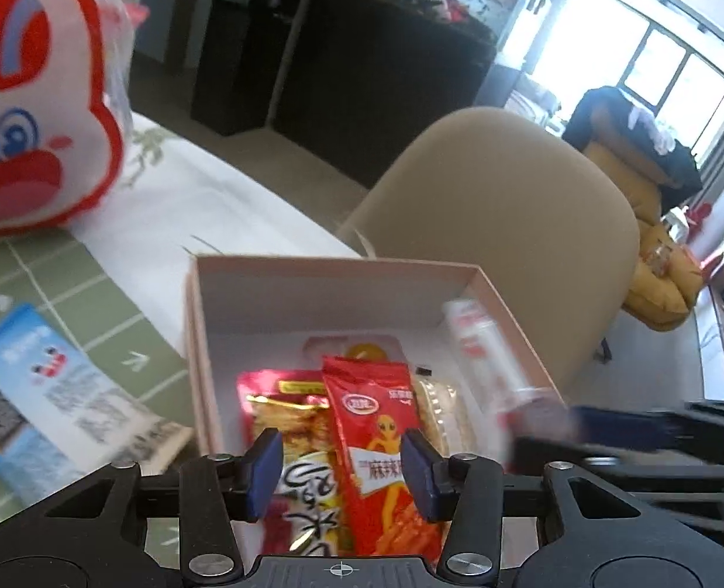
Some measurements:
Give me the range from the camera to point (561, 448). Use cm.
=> Looks like 16 centimeters.
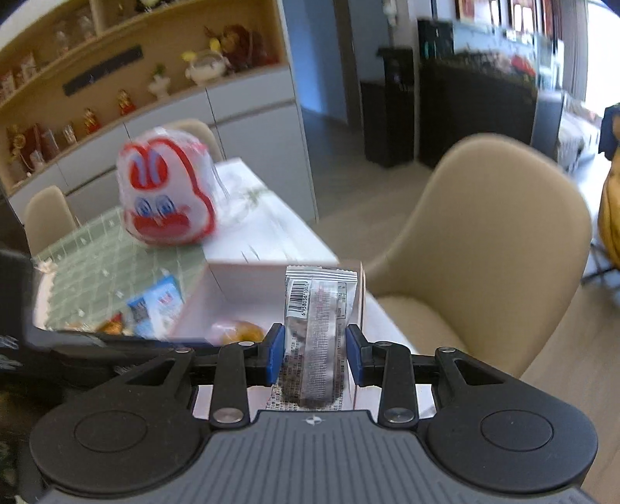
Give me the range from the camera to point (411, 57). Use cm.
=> Looks like 165 centimeters.
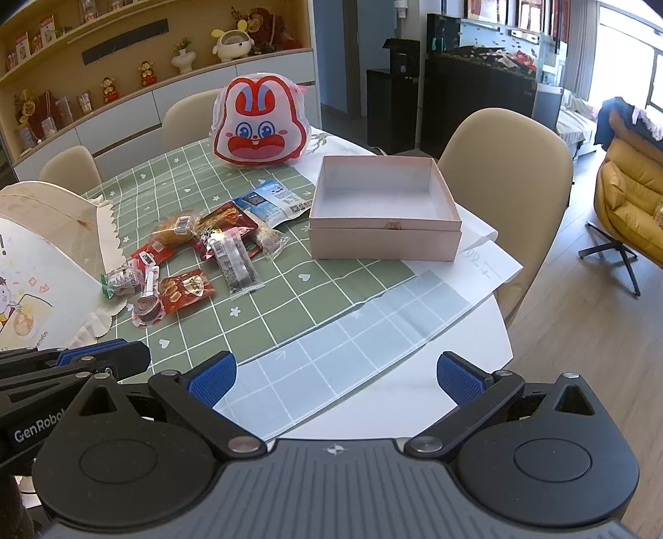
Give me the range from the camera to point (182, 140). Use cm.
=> Looks like 99 centimeters.
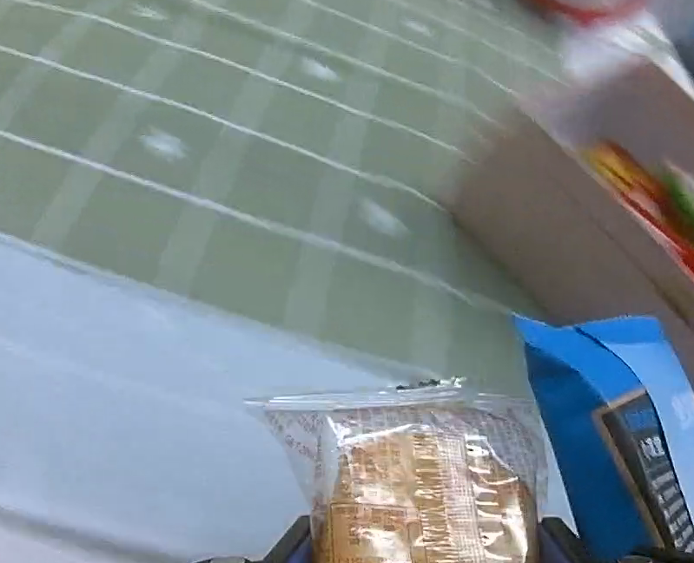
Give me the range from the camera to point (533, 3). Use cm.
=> Looks like 53 centimeters.
